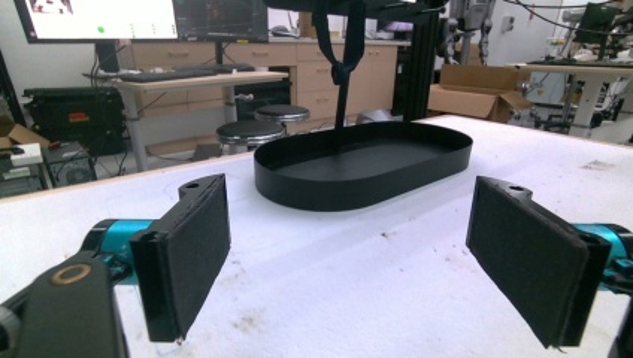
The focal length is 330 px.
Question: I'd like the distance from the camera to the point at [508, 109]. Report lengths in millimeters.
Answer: 2007 millimeters

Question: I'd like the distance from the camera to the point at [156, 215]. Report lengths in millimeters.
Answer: 283 millimeters

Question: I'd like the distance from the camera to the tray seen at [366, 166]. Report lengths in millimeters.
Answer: 406 millimeters

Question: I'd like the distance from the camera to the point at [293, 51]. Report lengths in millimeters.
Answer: 2838 millimeters

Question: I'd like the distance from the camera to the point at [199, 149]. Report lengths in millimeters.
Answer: 2448 millimeters

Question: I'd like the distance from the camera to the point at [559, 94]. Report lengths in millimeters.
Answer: 4467 millimeters

